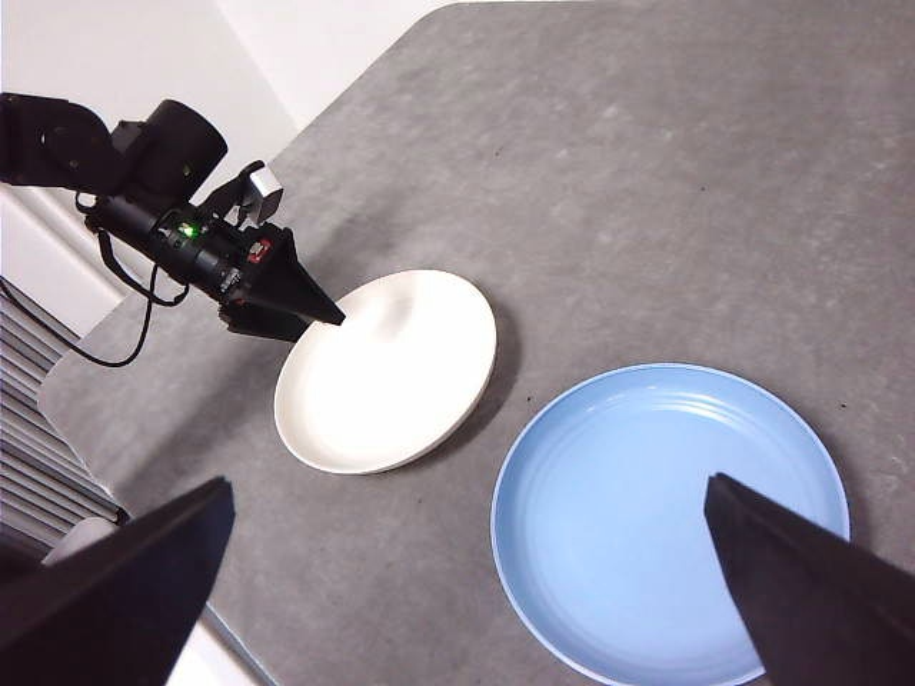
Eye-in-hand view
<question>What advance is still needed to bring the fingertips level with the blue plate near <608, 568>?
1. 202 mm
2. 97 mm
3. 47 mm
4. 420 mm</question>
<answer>1. 202 mm</answer>
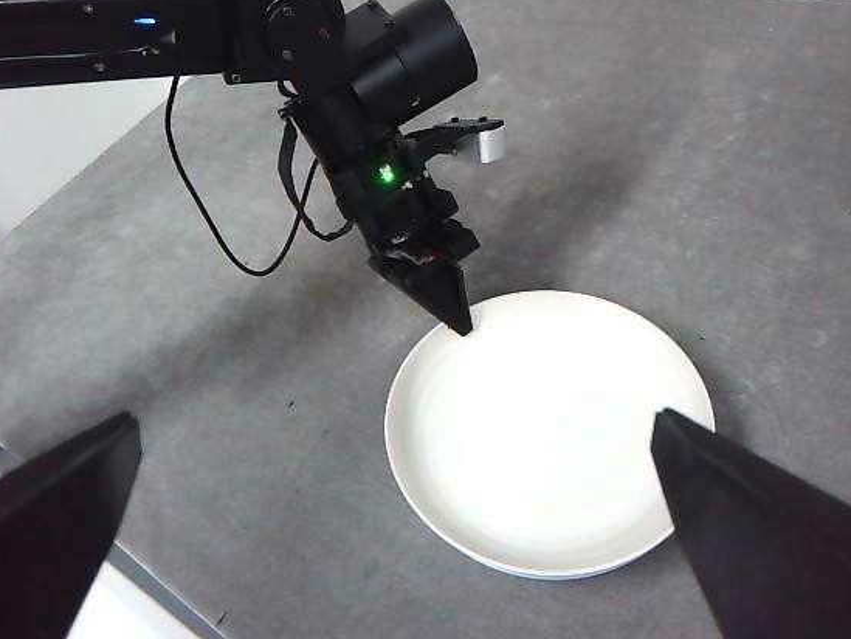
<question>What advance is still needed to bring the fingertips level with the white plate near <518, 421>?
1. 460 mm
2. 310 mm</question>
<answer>2. 310 mm</answer>
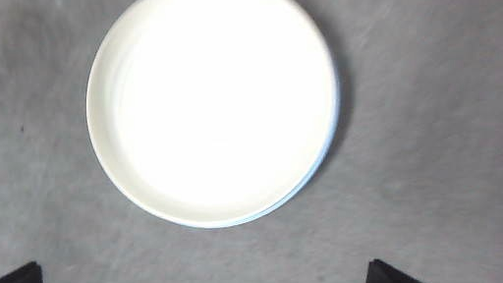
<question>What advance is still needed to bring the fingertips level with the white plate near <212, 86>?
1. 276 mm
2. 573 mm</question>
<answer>1. 276 mm</answer>
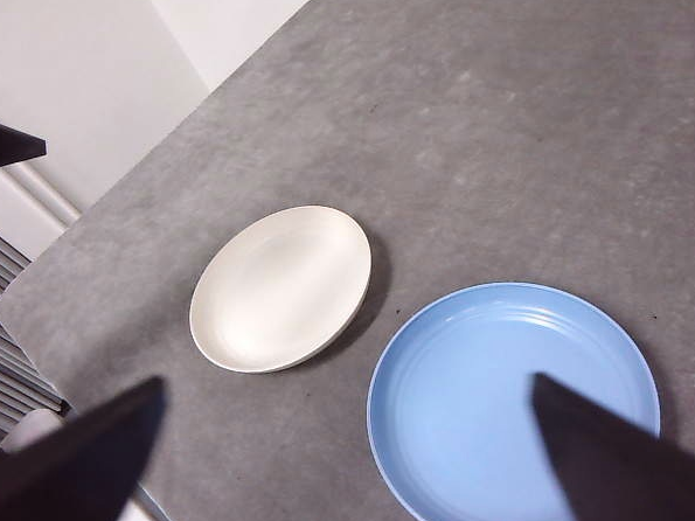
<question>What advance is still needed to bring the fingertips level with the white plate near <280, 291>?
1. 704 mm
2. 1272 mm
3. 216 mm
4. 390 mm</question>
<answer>4. 390 mm</answer>
